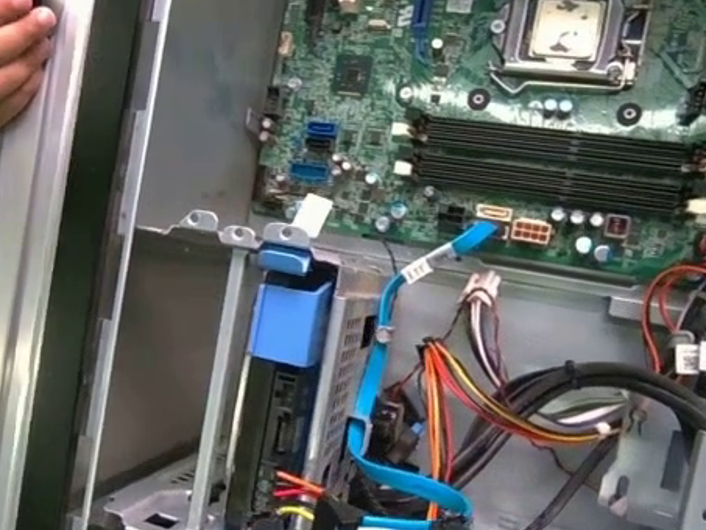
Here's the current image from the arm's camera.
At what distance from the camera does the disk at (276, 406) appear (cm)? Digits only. 22.1
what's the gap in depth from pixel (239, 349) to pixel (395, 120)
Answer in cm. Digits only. 12.8
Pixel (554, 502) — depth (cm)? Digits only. 31.8
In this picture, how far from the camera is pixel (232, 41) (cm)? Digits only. 32.7
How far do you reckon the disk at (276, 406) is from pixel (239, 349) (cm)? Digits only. 2.6
